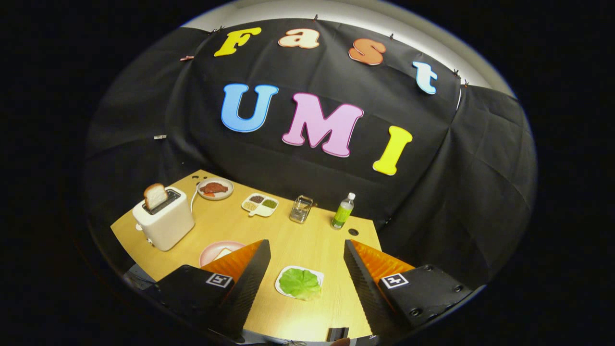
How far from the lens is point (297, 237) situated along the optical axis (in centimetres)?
61.0

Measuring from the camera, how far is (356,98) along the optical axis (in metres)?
0.66

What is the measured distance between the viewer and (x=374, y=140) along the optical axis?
2.426 ft

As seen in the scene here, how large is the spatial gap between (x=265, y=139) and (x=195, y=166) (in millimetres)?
615

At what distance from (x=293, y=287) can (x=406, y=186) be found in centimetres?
84.8

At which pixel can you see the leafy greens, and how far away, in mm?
[300,283], 390 mm

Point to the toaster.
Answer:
(165, 220)

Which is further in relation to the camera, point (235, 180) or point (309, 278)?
point (235, 180)

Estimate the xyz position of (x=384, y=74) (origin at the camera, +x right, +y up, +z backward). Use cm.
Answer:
(37.6, 62.4, -57.8)

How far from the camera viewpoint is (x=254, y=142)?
2.612 ft

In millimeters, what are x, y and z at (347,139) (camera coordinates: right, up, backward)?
(175, 226, -748)

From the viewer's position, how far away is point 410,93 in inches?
23.77

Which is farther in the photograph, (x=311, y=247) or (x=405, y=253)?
(x=405, y=253)

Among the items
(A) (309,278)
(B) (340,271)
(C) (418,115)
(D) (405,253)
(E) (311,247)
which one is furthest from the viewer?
(D) (405,253)

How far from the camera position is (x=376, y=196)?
2.875 feet

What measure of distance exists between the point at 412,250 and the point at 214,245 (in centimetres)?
104.6

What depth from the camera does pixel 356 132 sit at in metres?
0.73

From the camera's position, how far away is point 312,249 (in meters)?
0.56

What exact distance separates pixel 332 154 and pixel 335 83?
0.43m
